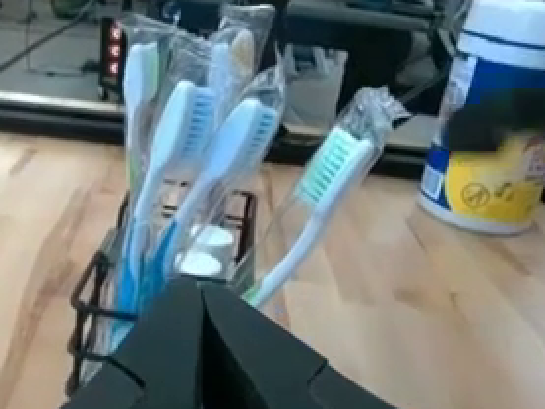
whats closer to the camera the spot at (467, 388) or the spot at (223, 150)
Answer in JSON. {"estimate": "spot at (223, 150)"}
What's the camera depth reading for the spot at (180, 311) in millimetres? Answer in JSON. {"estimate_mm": 91}
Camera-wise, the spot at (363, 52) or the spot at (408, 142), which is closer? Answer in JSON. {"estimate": "spot at (408, 142)"}
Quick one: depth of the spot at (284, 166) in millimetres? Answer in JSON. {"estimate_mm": 821}
